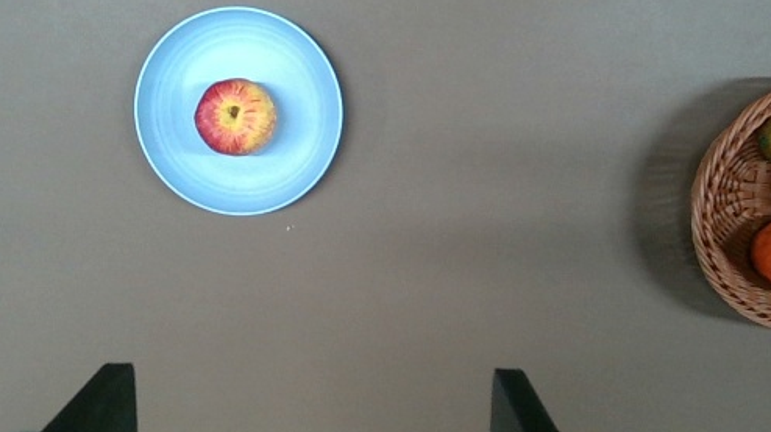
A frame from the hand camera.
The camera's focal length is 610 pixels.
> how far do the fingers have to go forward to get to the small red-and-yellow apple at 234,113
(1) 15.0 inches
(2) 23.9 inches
(1)
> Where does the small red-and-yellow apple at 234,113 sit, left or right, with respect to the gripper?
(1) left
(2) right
(1)
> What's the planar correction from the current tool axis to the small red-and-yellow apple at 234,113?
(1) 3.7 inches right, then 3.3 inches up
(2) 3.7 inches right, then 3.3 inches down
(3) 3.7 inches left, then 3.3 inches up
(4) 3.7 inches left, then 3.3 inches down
(3)
